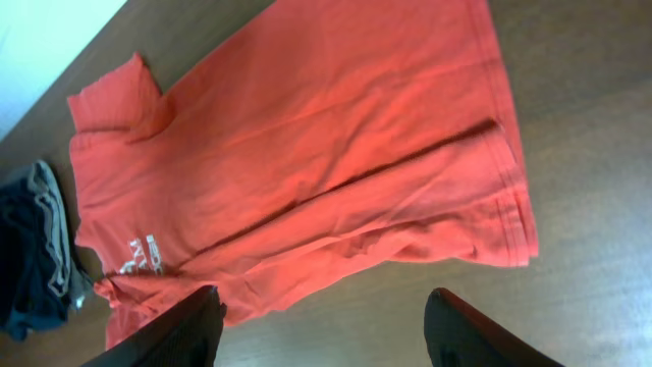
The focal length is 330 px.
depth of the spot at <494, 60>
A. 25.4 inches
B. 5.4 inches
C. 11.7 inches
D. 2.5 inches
C

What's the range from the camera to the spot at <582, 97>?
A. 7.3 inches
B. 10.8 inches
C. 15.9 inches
B

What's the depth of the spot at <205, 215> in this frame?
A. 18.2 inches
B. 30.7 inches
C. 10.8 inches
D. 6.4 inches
A

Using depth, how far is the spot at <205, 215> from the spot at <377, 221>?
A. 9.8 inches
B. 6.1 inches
A

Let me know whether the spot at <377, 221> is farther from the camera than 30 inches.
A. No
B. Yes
A

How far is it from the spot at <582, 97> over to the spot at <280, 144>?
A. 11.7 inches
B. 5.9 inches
A

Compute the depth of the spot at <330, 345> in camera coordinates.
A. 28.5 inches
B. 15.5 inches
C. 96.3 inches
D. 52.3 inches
B

